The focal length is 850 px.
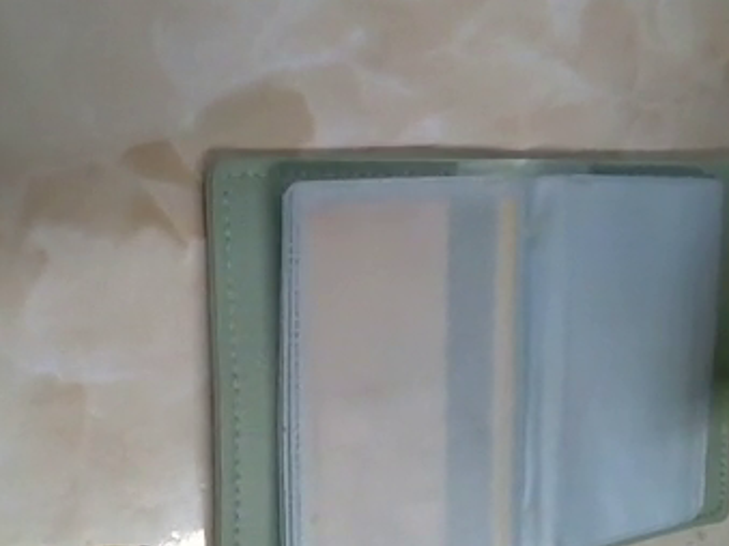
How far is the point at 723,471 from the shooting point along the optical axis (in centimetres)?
25.4

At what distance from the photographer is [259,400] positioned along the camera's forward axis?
172 mm

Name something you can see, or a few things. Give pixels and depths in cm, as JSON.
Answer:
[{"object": "pale card", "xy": [368, 396], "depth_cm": 18.2}, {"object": "card holder", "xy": [476, 385], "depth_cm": 19.7}]

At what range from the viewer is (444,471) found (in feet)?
0.637

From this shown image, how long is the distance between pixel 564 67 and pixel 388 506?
0.113 metres

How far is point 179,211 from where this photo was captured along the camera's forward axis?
16.2 centimetres

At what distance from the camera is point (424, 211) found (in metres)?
0.189

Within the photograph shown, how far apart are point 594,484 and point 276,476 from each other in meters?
0.092

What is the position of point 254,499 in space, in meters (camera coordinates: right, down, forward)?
(-0.023, 0.047, 0.173)

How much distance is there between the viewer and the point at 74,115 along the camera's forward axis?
0.150 m

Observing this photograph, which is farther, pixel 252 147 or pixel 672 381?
pixel 672 381

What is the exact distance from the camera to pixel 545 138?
20.9cm

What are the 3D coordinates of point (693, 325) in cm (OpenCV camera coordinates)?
(9.2, 1.5, 24.0)

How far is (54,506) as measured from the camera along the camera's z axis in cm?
15.5

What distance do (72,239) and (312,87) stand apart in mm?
58

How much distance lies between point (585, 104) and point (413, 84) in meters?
0.052

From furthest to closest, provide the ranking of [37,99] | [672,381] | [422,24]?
[672,381] > [422,24] > [37,99]

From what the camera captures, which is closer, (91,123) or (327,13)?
(91,123)
